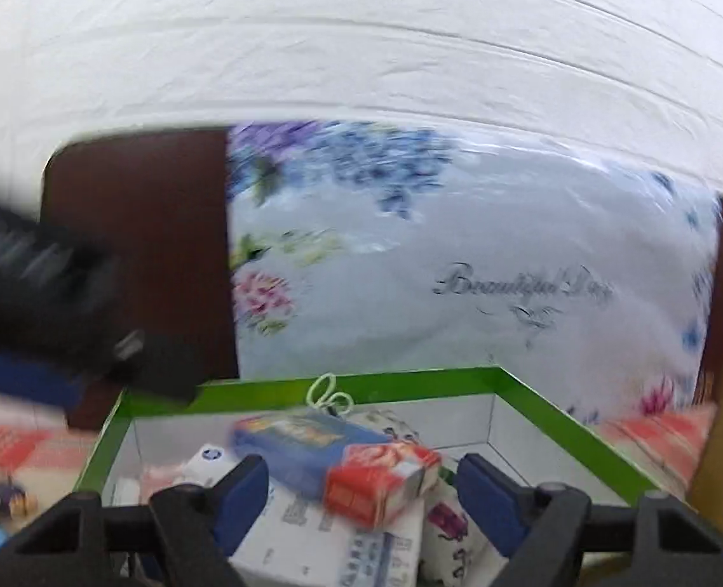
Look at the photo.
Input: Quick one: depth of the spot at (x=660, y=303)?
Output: 0.40 m
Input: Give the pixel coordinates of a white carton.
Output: (x=319, y=546)
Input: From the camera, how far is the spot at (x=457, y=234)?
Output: 0.36 m
